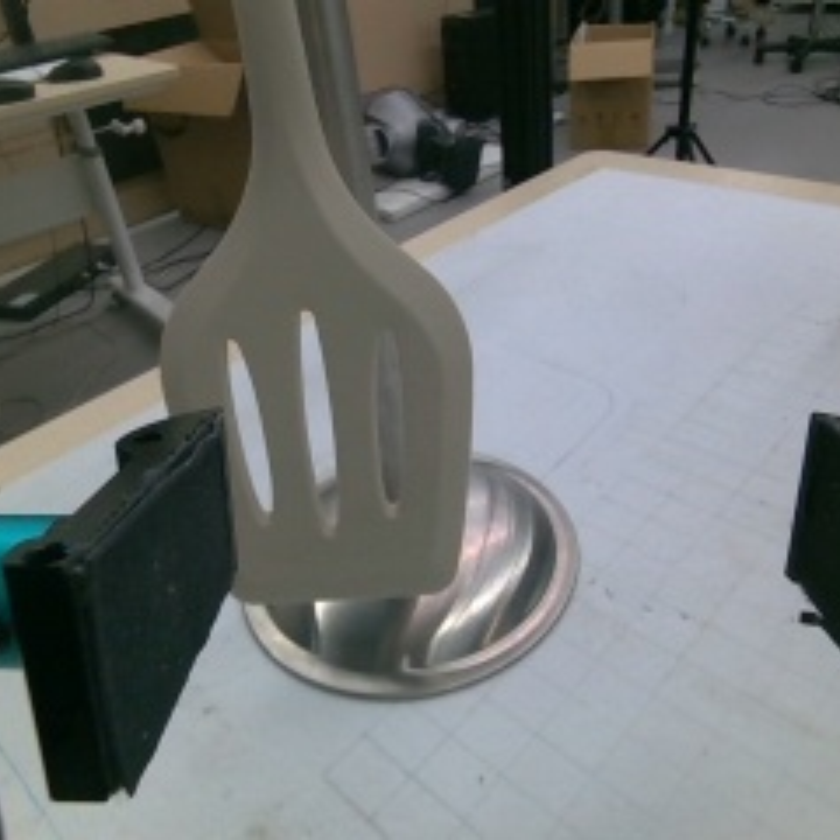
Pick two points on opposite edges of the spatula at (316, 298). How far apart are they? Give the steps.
Real size ~ 12.3 cm
Edges: (316, 113), (316, 596)
Apparent size = 596 - 113 = 483 px
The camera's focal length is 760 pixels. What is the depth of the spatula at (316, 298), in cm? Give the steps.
Distance = focal length * real size / apparent size = 760 * 12.3 / 483 = 19.4 cm
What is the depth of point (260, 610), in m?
0.319
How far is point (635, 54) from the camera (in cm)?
269.6
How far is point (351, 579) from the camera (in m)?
0.206
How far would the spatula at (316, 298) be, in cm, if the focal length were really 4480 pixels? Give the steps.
Distance = focal length * real size / apparent size = 4480 * 12.3 / 483 = 114.1 cm
